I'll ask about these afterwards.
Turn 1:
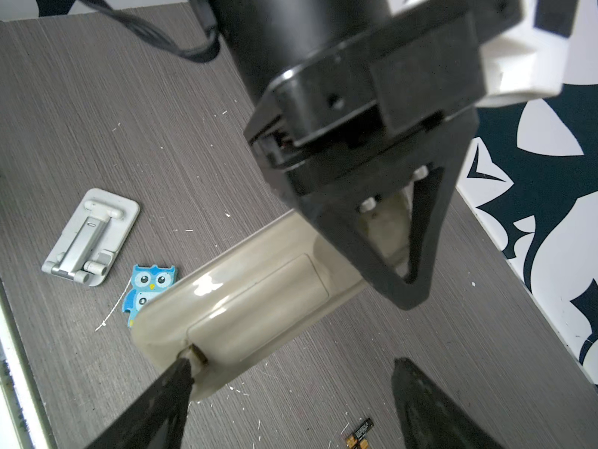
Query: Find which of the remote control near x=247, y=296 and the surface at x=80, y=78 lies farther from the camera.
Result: surface at x=80, y=78
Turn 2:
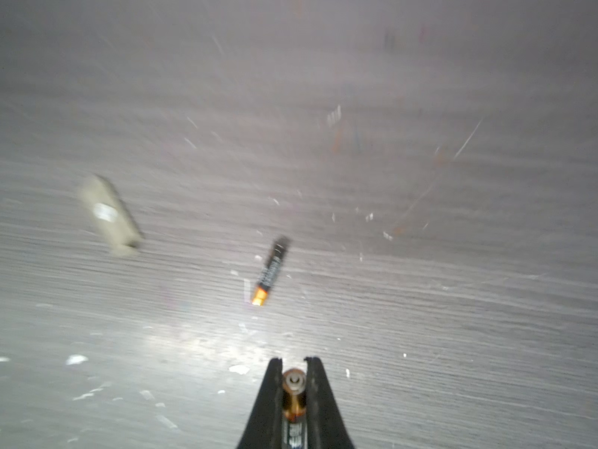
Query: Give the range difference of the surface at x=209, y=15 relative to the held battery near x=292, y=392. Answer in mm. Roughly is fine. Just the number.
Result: 110
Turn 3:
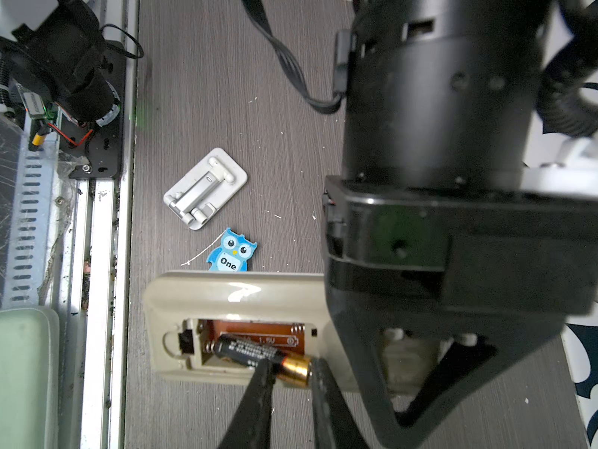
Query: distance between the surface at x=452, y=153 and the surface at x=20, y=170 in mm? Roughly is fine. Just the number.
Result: 475
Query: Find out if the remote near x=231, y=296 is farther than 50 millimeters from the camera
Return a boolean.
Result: true
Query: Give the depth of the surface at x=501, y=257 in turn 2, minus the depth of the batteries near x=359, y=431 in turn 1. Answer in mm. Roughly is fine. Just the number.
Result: -151
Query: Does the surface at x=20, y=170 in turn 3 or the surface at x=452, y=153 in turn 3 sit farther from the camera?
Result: surface at x=20, y=170 in turn 3
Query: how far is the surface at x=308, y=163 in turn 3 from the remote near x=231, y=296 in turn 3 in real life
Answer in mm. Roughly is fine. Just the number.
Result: 339
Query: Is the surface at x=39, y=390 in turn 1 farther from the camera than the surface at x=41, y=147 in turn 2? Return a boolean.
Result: true
